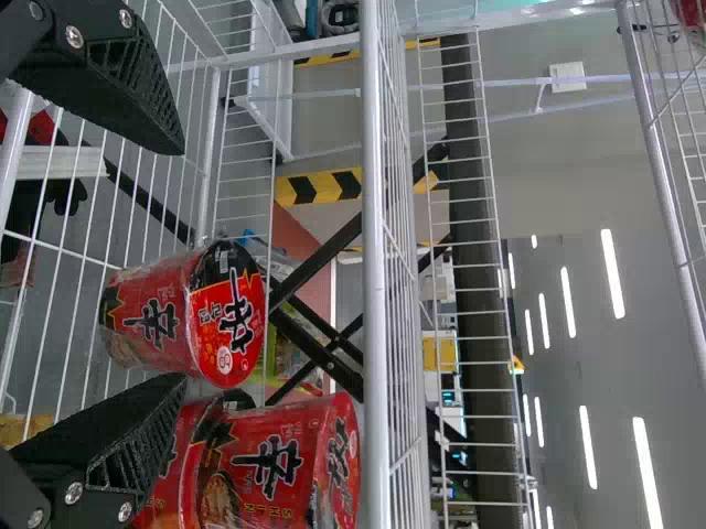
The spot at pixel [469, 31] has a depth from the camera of 57.6 centimeters.
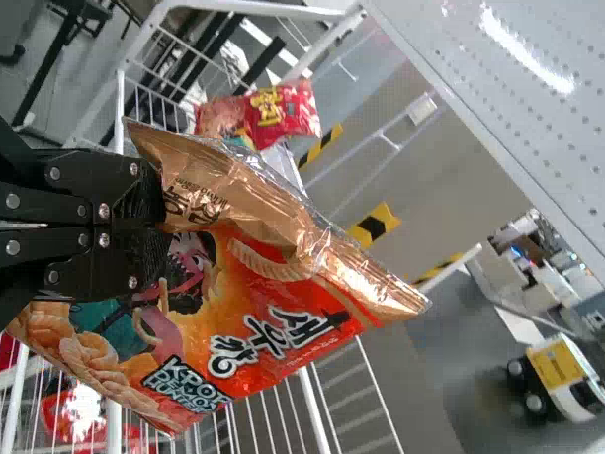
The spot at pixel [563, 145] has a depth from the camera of 37.3 centimeters.
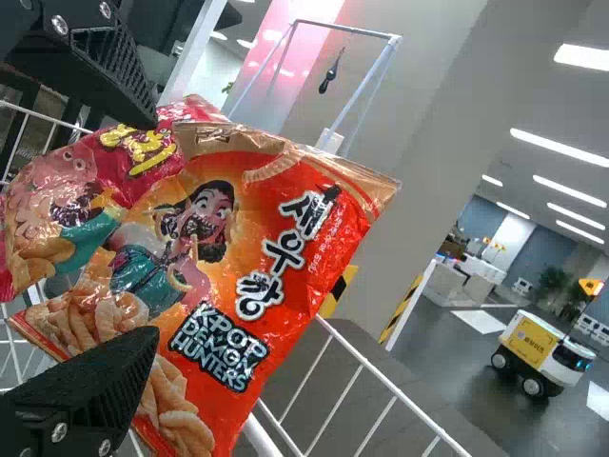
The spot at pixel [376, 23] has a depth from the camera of 155.9 centimeters.
